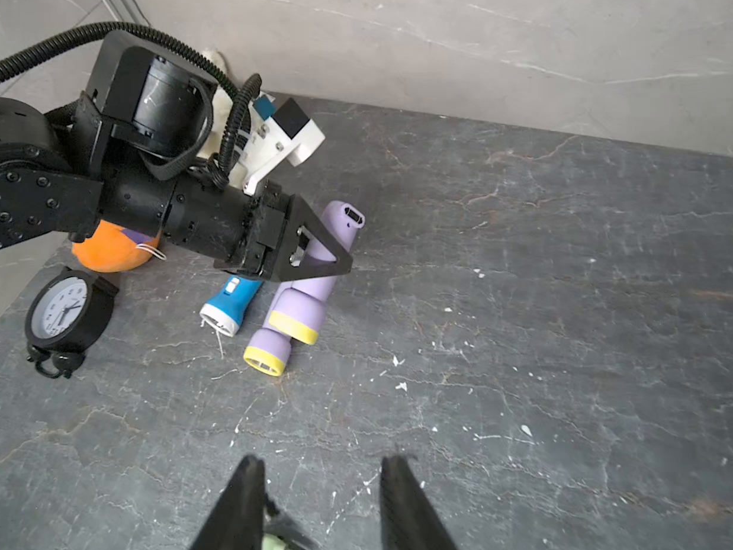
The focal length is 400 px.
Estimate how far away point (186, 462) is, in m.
0.414
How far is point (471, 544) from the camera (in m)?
0.315
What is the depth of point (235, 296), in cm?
45.8
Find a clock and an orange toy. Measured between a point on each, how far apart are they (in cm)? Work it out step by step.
Clock: at (72, 307), depth ≈ 53.4 cm
Orange toy: at (119, 248), depth ≈ 51.2 cm
Difference across the image ≈ 10.6 cm
Depth difference = 53.4 - 51.2 = 2.2 cm
Distance = sqrt(difference across the image^2 + depth difference^2) = sqrt(10.6^2 + 2.2^2) = 10.8 cm
